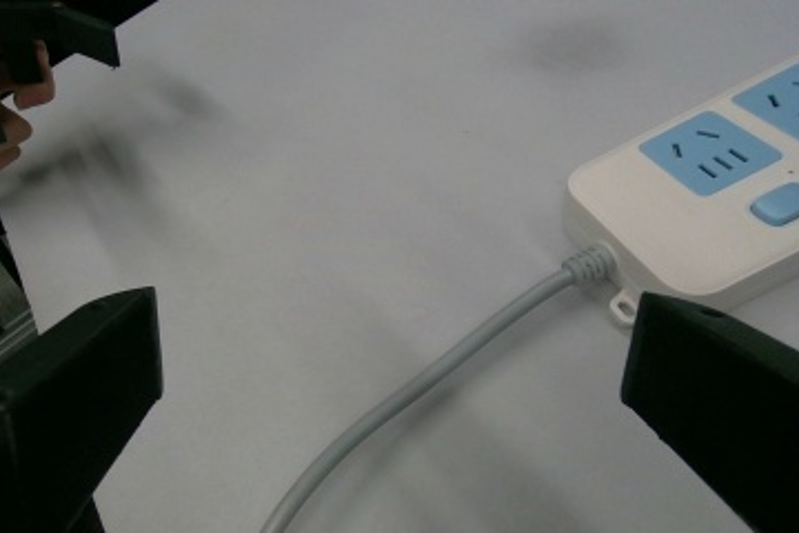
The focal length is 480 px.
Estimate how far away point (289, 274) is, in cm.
25.0
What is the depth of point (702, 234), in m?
0.167
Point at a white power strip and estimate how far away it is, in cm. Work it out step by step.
Pixel: (693, 198)
Edge pixels: (678, 119), (763, 289)
Size in the image = sqrt((763 - 678)^2 + (289 - 119)^2) = 190 px
Physical size: about 7.4 cm
Distance from the camera = focal length * physical size / size in the image = 480 * 7.4 / 190 = 18.7 cm
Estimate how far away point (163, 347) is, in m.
0.249
